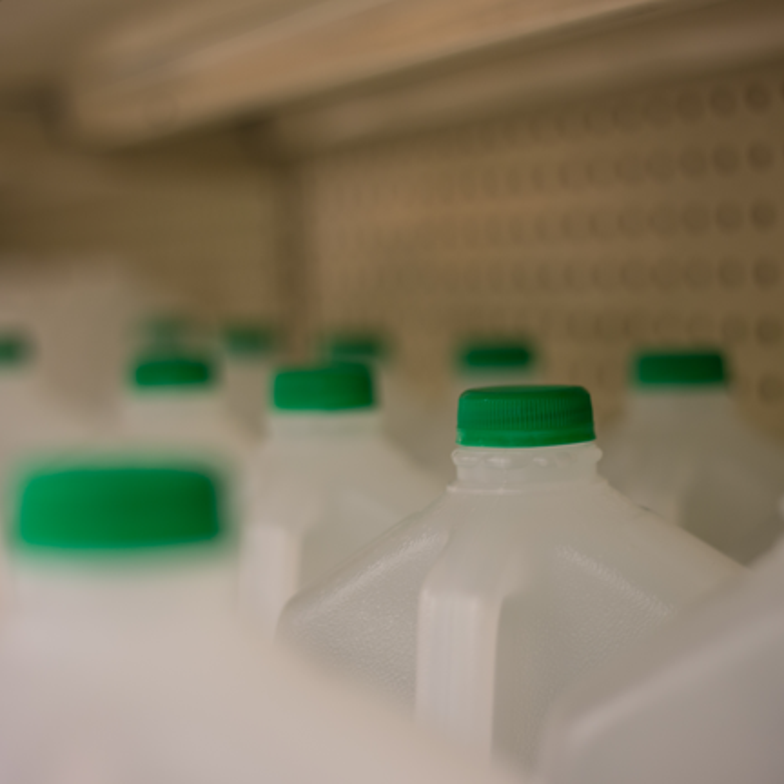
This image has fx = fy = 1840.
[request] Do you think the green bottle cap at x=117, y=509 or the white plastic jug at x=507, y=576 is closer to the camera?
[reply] the green bottle cap
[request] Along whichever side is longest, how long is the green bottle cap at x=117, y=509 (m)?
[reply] roughly 0.043 metres
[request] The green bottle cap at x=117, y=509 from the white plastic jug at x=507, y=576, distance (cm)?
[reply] roughly 12.0 centimetres
